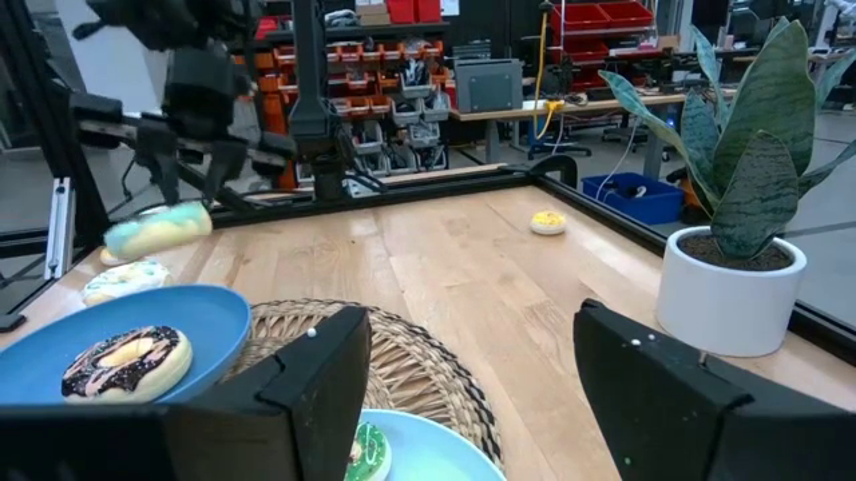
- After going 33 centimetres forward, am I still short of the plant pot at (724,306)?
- No.
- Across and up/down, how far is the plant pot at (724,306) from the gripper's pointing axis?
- Right by 21.1 centimetres, then down by 10.4 centimetres.
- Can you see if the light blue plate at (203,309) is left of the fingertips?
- Yes.
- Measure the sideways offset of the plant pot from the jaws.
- Right by 21.1 centimetres.
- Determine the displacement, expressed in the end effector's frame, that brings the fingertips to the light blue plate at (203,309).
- Left by 22.7 centimetres, then down by 14.5 centimetres, then forward by 26.3 centimetres.
